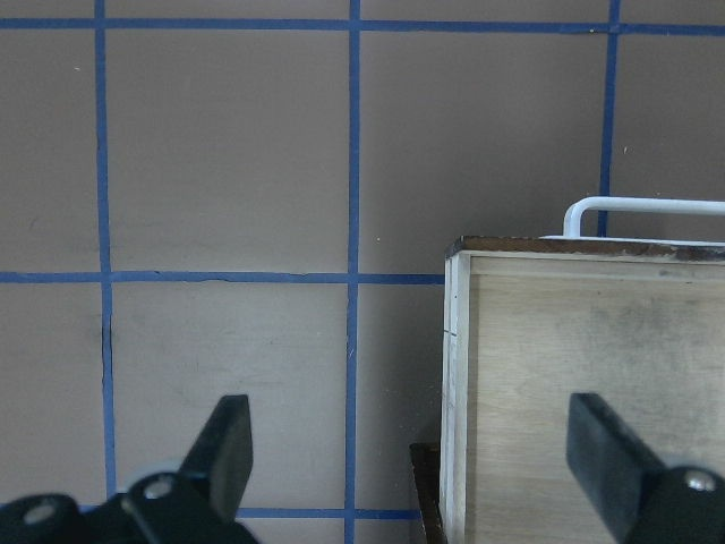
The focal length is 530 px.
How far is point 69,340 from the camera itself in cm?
51.7

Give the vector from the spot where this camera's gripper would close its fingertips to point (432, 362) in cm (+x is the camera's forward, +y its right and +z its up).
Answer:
(36.0, 4.8, -5.1)

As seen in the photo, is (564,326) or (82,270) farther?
(82,270)

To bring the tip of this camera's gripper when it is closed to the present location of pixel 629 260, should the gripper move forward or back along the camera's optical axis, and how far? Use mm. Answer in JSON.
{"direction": "forward", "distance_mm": 195}

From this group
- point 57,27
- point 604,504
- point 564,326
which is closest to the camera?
point 604,504

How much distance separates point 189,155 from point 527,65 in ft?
1.085

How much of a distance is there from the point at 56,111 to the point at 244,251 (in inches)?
8.68

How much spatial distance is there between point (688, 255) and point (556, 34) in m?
0.257

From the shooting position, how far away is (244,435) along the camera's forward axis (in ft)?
0.452

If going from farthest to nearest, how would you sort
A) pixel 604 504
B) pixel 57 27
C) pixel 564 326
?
pixel 57 27 → pixel 564 326 → pixel 604 504

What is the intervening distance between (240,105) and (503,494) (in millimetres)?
406

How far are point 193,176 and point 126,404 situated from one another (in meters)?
0.234

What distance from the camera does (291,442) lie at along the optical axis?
0.525m

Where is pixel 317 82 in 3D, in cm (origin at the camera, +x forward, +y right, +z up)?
(49.9, -5.1, 17.8)

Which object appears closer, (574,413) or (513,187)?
(574,413)

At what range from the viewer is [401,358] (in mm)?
519

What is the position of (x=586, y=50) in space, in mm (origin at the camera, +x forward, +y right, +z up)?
(497, 202, 207)

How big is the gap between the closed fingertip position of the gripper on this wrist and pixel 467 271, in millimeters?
211

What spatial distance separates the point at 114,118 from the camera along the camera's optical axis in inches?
19.72

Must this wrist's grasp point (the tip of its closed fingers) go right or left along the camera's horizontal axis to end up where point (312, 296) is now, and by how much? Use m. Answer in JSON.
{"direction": "left", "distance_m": 0.069}

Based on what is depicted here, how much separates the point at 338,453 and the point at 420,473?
100 mm

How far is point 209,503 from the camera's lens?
4.18 inches

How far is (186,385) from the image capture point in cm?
52.1

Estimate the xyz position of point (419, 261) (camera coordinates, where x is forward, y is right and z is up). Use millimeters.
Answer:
(512, 47, 9)

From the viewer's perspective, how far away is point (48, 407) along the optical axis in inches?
20.57

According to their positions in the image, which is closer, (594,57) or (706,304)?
(706,304)

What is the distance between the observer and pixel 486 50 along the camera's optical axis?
0.497 meters
